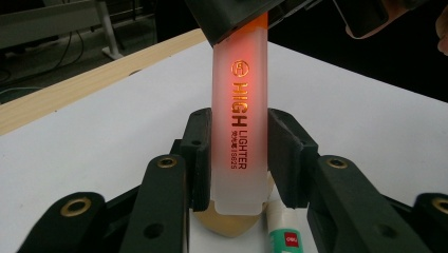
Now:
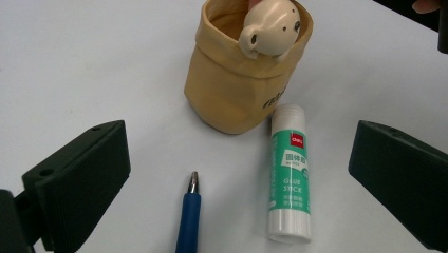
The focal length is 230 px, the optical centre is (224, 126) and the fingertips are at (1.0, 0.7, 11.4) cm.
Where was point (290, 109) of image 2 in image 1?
[280, 206]
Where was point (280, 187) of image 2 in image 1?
out of view
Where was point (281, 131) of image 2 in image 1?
[276, 230]
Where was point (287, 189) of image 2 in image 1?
out of view
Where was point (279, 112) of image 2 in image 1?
[272, 209]
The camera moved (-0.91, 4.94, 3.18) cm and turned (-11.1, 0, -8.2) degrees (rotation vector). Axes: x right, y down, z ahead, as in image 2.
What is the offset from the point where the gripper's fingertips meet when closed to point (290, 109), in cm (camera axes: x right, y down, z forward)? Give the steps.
Same point in image 1: (280, 206)
Lens distortion: small
Corrected for the turn = (280, 206) rotated by (11.1, 0, 8.2) degrees = (269, 165)
Shift in y = 165 - 109 = 56 px
Pixels from centre = 165 - 126 = 39 px
Depth = (focal length × move down - pixels from centre × move ahead) / shift = (230 × 4.94 - 39 × 3.18) / 56 = (1136.2 - 124.02) / 56 = 1012.18 / 56 = 18.1 cm
Right of the camera = (x - centre x) × depth / focal length = (290 - 224) × 18.1 / 230 = 5.2 cm
Down from the camera = (y - centre y) × depth / focal length = (109 - 126) × 18.1 / 230 = -1.3 cm
From the fingertips = (right, down, depth) - fingertips = (5.2, -1.3, 18.1) - (1.0, 0.7, 11.4) = (4.2, -2.0, 6.7) cm
Would the fingertips close on that exact spot? no
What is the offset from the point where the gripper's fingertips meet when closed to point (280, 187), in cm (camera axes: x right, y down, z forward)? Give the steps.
Same point in image 1: out of view, so can't triangulate
Depth ≈ 14.2 cm
Right of the camera = (x - centre x) × depth / focal length = (280 - 224) × 14.2 / 230 = 3.5 cm
Down from the camera = (y - centre y) × depth / focal length = (187 - 126) × 14.2 / 230 = 3.8 cm
From the fingertips = (right, down, depth) - fingertips = (3.5, 3.8, 14.2) - (1.0, 0.7, 11.4) = (2.5, 3.1, 2.8) cm
Would the fingertips close on that exact spot? no
